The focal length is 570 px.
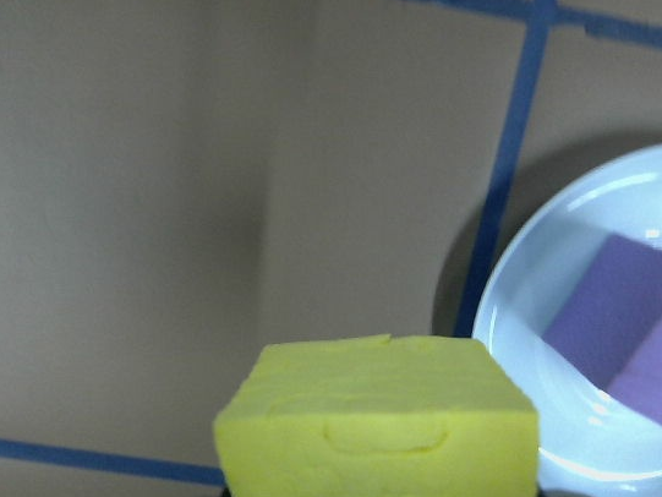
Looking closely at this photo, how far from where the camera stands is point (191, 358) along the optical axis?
0.887 feet

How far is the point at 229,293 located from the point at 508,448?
172 millimetres

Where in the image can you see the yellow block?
(379, 438)

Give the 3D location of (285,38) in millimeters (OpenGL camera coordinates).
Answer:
(-19, 89, -242)

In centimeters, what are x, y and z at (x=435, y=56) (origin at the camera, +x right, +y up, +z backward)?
(4.5, 8.3, -24.5)

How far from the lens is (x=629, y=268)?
24.5 cm

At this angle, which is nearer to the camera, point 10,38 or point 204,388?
point 10,38

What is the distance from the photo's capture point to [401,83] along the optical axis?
0.247 m

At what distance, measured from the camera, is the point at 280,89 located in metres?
0.246

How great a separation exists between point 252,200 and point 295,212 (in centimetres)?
2.0

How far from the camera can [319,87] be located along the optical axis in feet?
0.808

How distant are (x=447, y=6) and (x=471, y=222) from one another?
0.309ft

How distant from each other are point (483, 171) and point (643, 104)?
3.02 inches

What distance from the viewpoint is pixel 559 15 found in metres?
0.245

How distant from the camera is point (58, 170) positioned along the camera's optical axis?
0.251 m

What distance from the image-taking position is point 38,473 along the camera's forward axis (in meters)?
0.281
